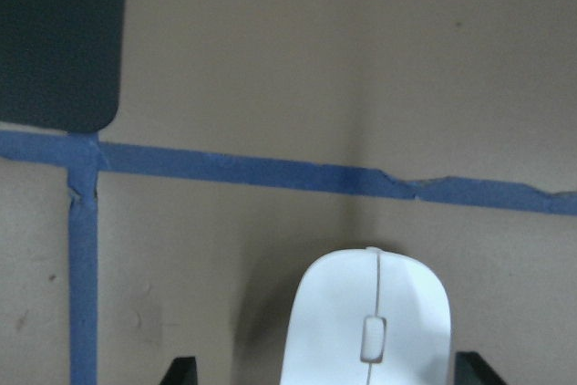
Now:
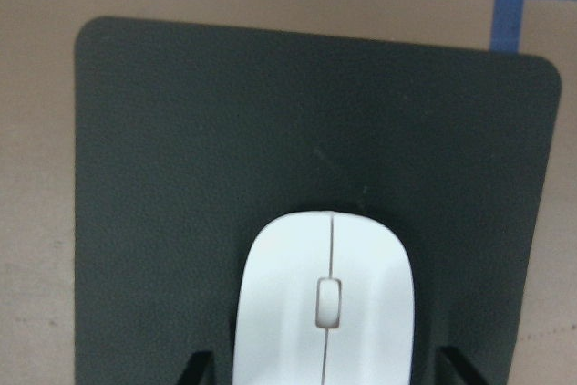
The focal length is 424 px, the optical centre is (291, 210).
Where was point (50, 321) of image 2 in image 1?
out of view
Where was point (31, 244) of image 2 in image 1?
out of view
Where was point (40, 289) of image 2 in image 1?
out of view
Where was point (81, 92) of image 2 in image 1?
out of view
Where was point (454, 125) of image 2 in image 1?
out of view
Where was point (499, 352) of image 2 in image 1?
out of view
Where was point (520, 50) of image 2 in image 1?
out of view
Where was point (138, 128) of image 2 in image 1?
out of view
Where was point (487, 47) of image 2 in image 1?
out of view
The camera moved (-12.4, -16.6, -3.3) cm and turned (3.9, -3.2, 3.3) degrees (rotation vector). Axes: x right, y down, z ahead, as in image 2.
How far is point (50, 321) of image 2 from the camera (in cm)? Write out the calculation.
In image 1: out of view, so can't triangulate
Depth ≈ 15.9 cm
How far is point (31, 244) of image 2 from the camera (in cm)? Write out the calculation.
In image 1: out of view, so can't triangulate
Depth ≈ 15.4 cm
